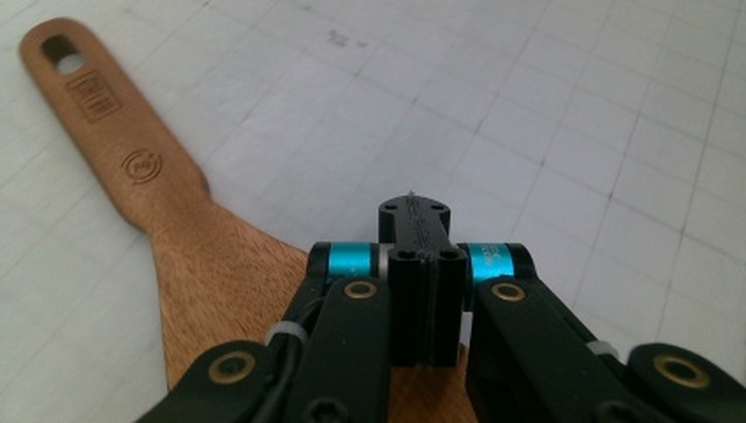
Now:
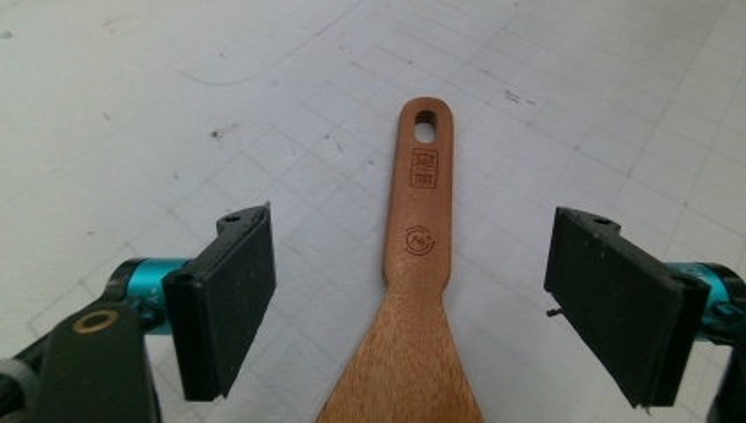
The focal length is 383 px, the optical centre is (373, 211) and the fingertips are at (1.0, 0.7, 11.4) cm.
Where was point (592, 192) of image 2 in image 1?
[429, 160]
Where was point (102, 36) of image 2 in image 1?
out of view
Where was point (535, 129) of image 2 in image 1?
[363, 81]
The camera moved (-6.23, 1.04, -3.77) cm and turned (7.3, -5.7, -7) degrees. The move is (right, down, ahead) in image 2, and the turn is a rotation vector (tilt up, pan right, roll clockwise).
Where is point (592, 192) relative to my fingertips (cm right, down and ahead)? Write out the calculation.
Match in image 1: (429, 160)
Lens distortion: small
Corrected for the turn = (429, 160) rotated by (-7.3, 5.7, 7) degrees = (471, 218)
Disparity in x = 471 - 592 = -121 px
Pixels from centre = 471 - 373 = 98 px
Depth = (focal length * move right - pixels from centre * move ahead) / disparity = (383 * (-6.23) - 98 * (-3.77)) / (-121) = (-2386.09 - (-369.46)) / (-121) = -2016.63 / (-121) = 16.7 cm
Right of the camera = (x - centre x) * depth / focal length = (592 - 373) * 16.7 / 383 = 9.5 cm
Down from the camera = (y - centre y) * depth / focal length = (192 - 211) * 16.7 / 383 = -0.8 cm
Offset = (right, down, depth) - fingertips = (9.5, -0.8, 16.7) - (1.0, 0.7, 11.4) = (8.5, -1.5, 5.3) cm
Would closing now pinch that exact spot? no
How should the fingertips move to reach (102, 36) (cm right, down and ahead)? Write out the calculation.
Match in image 1: out of view, so can't triangulate
Depth: about 21.8 cm
Right of the camera: about -15.6 cm
Down from the camera: about -10.1 cm
Offset = (right, down, depth) - fingertips = (-15.6, -10.1, 21.8) - (1.0, 0.7, 11.4) = (-16.6, -10.8, 10.4) cm
Would closing now pinch that exact spot? no
